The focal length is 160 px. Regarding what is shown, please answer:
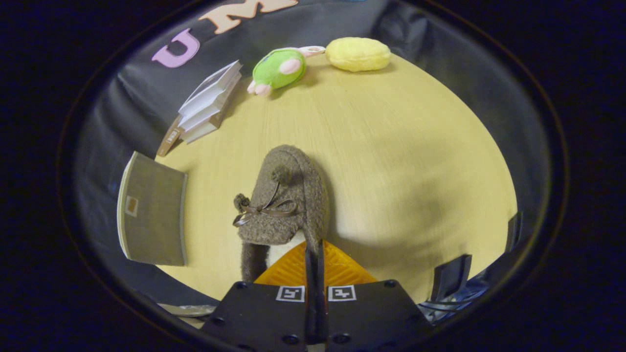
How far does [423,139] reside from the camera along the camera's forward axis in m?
0.214

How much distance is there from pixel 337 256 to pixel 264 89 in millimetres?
384

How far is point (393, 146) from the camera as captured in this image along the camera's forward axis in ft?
0.732

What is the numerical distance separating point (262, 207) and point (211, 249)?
0.700 feet

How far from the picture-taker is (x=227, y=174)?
11.45 inches

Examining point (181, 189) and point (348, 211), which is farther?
point (181, 189)

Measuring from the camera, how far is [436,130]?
0.693ft

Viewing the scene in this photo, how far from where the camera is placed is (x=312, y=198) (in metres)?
0.160

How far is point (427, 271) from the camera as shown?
5.72 inches

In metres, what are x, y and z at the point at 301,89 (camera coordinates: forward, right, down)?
(0.320, -0.034, -0.253)

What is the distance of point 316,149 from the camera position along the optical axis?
0.255 m

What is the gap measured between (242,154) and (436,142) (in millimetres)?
361

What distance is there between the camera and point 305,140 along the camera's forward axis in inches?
10.53

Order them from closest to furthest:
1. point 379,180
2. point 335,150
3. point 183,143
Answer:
point 379,180
point 335,150
point 183,143

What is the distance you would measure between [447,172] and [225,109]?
0.556 meters

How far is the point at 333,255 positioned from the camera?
0.118 meters

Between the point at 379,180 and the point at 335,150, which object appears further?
the point at 335,150

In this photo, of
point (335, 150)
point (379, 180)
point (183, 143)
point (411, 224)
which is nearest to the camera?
point (411, 224)

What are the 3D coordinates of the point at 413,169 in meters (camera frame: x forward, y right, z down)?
(0.203, 0.140, -0.020)

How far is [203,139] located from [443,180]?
560 mm

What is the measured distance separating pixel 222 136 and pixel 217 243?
11.34 inches

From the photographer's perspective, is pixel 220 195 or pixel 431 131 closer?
pixel 431 131

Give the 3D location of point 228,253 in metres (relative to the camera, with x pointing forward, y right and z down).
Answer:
(0.229, -0.158, 0.145)
